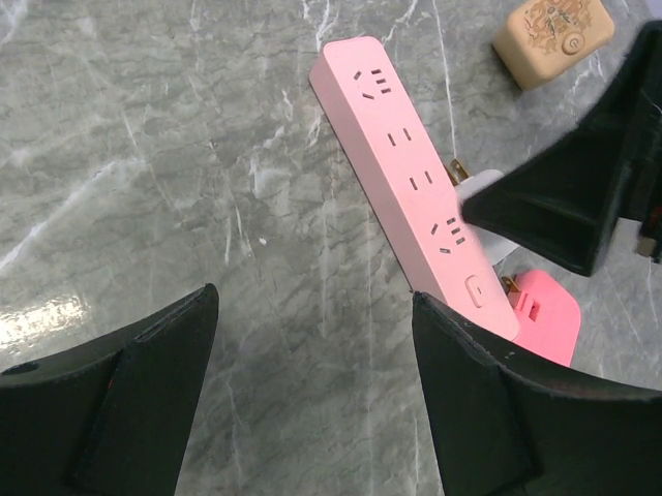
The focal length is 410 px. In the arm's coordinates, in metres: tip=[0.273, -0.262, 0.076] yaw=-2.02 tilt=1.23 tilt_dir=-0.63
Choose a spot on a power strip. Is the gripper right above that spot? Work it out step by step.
Power strip: pixel (366, 103)
Where the gripper would land: (262, 318)
Offset right in the picture ~ 0.042 m
Offset up in the picture ~ 0.119 m
Picture right, in the arm's axes = (cos(yaw), sin(yaw)) = (cos(-2.02), sin(-2.02)) = (-0.434, -0.901)
Picture up, in the arm's axes = (-sin(yaw), cos(yaw)) = (0.901, -0.434)
Move = offset right * picture right + offset up * picture up = 0.042 * (-0.434, -0.901) + 0.119 * (0.901, -0.434) = (0.089, -0.089) m
Goal = tip + move = (0.273, -0.262) + (0.089, -0.089) = (0.362, -0.351) m
Distance to move = sqrt(0.089**2 + (-0.089)**2) = 0.126 m
Lined up (within 0.02 m)? 0.126 >= 0.02, so no
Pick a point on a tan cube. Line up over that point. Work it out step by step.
Tan cube: pixel (545, 36)
Where the gripper would land: (262, 318)
Offset right in the picture ~ 0.175 m
Offset up in the picture ~ 0.204 m
Picture right, in the arm's axes = (cos(yaw), sin(yaw)) = (cos(-2.02), sin(-2.02)) = (-0.434, -0.901)
Picture up, in the arm's axes = (-sin(yaw), cos(yaw)) = (0.901, -0.434)
Move = offset right * picture right + offset up * picture up = 0.175 * (-0.434, -0.901) + 0.204 * (0.901, -0.434) = (0.108, -0.246) m
Goal = tip + move = (0.273, -0.262) + (0.108, -0.246) = (0.381, -0.508) m
Distance to move = sqrt(0.108**2 + (-0.246)**2) = 0.269 m
Lined up to begin with (within 0.02 m)? 0.269 >= 0.02, so no
